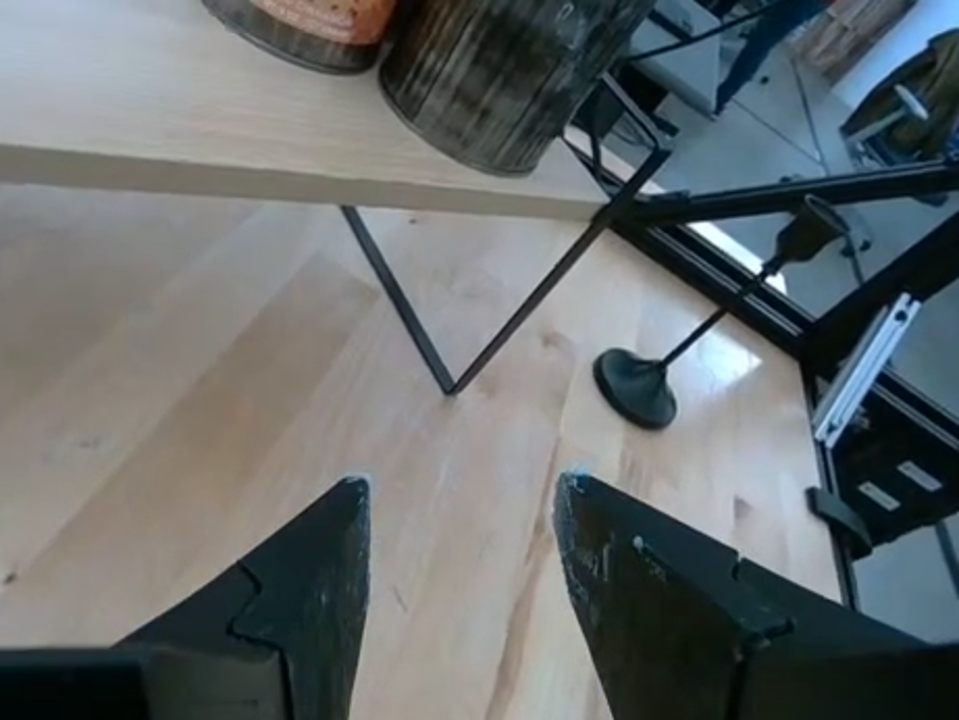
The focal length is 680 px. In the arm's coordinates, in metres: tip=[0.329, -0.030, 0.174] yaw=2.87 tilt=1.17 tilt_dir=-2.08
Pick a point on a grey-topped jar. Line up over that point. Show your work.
Grey-topped jar: at (496, 65)
Spot straight below the gripper: below the picture
Gap right in the picture ≈ 0.022 m
Gap up in the picture ≈ 0.175 m
Picture right, in the arm's axes = (cos(yaw), sin(yaw)) = (cos(2.87), sin(2.87)) = (-0.963, 0.268)
Picture up, in the arm's axes = (-sin(yaw), cos(yaw)) = (-0.268, -0.963)
Move = gap right · picture right + gap up · picture up = 0.022 · (-0.963, 0.268) + 0.175 · (-0.268, -0.963) = (-0.068, -0.163) m
Target = tip + move = (0.329, -0.030) + (-0.068, -0.163) = (0.261, -0.193) m
Distance to move = √((-0.068)² + (-0.163)²) = 0.177 m
Lined up to begin with (within 0.02 m)? 0.177 ≥ 0.02, so no
